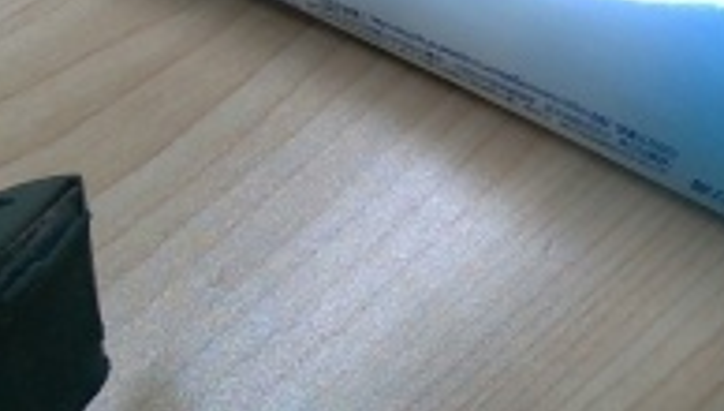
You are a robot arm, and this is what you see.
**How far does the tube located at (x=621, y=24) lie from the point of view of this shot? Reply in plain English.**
From the viewpoint of this photo, the tube located at (x=621, y=24) is 0.122 m away.

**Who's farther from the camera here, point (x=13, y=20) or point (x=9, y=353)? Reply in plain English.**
Measured from the camera, the farther of point (x=13, y=20) and point (x=9, y=353) is point (x=13, y=20).

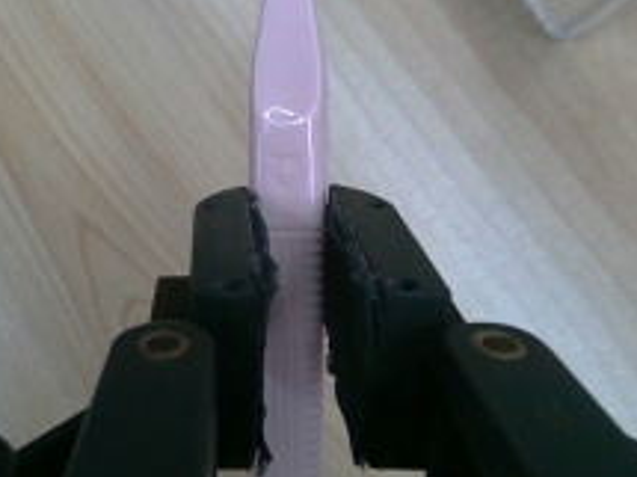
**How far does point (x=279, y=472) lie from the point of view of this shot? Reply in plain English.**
From the viewpoint of this photo, point (x=279, y=472) is 0.098 m away.

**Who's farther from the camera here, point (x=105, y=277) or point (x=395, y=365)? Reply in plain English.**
Measured from the camera, the farther of point (x=105, y=277) and point (x=395, y=365) is point (x=105, y=277).

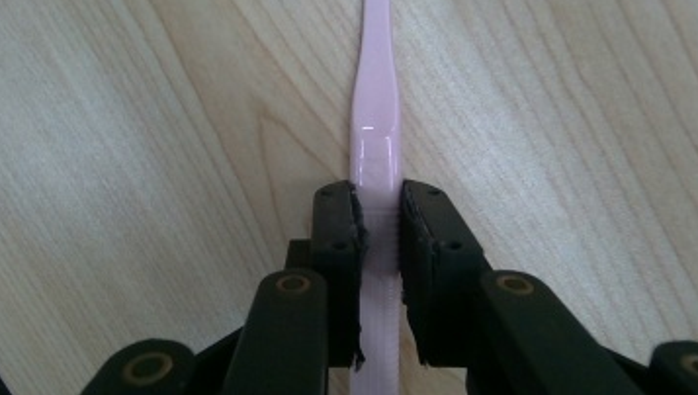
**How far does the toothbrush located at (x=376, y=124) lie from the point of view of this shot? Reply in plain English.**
From the viewpoint of this photo, the toothbrush located at (x=376, y=124) is 0.108 m away.

